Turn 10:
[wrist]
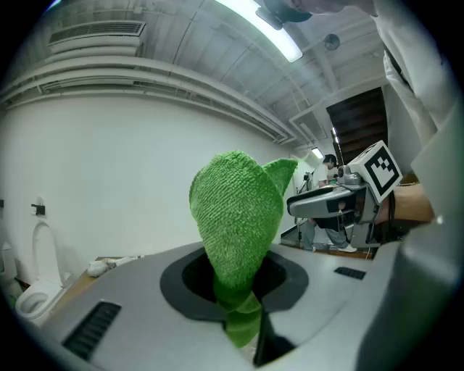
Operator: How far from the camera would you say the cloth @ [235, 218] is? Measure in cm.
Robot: 5.5 cm
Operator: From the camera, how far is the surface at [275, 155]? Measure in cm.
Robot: 241.9 cm
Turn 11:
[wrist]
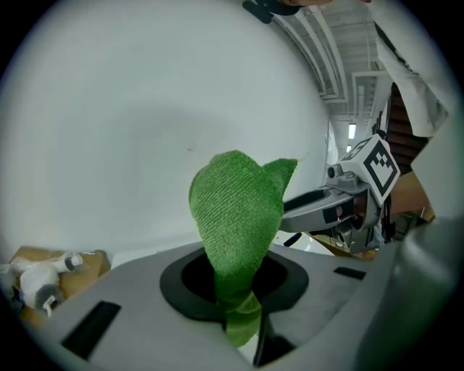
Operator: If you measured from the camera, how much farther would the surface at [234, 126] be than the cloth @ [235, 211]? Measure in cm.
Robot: 44.1 cm
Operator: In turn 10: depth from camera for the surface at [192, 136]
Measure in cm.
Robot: 134.2 cm
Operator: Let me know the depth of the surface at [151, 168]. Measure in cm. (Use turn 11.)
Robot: 33.5 cm
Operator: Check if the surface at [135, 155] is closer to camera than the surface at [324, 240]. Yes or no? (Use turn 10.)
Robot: Yes
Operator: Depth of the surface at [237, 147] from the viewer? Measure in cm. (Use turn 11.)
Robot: 53.4 cm
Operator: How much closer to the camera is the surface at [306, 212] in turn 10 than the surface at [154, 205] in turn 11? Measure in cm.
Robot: 23.1 cm
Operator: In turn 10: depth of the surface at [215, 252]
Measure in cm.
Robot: 5.9 cm
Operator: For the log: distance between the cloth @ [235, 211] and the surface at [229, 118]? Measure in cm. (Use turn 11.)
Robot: 53.7 cm
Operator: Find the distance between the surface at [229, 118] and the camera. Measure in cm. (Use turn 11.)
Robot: 47.4 cm
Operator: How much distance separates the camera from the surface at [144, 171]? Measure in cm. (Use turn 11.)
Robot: 32.3 cm
